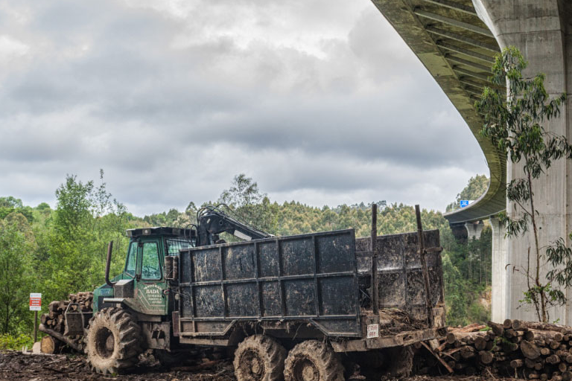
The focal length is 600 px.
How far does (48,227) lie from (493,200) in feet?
93.4

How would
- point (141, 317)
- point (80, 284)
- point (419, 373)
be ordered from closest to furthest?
point (419, 373)
point (141, 317)
point (80, 284)

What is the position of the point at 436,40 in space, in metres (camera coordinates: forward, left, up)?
(19.19, -4.87, 4.85)

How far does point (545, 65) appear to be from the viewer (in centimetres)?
1097

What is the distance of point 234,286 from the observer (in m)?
9.39

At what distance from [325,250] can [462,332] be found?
405 cm

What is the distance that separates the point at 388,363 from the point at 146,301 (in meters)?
4.69

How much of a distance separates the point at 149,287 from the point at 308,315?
4058 mm

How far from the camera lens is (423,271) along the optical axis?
28.5 ft

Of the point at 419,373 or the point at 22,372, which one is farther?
the point at 22,372

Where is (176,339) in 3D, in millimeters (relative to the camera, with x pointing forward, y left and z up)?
(11162, 2015, -2769)

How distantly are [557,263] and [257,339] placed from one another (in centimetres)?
552

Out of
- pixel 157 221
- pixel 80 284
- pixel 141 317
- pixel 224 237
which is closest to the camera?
pixel 141 317

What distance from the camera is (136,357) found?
11304 millimetres

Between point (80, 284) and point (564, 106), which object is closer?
point (564, 106)

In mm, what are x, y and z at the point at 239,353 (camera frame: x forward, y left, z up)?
(9223, 711, -2530)

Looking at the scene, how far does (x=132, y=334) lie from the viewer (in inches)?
438

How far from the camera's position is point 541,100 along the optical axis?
10.3 metres

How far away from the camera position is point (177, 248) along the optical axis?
11.7m

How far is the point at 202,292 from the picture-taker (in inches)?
392

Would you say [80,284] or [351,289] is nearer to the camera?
[351,289]

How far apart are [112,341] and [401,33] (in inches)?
480

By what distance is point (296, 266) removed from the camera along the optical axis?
8539 millimetres
